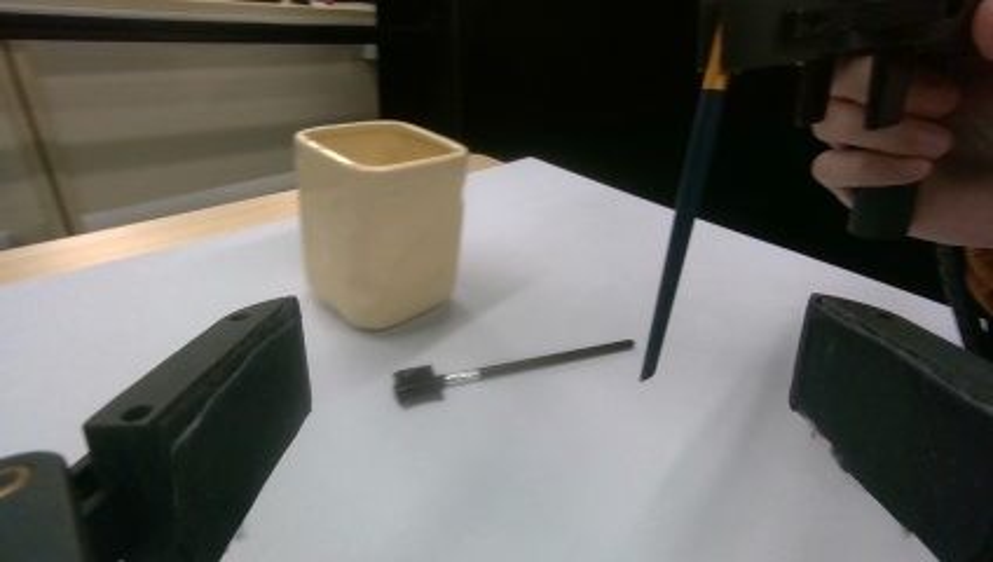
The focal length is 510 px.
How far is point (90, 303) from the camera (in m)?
0.311
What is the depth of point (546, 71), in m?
1.180
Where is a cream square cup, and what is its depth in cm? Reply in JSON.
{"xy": [380, 169], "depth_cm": 26.3}
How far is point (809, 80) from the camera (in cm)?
20.2
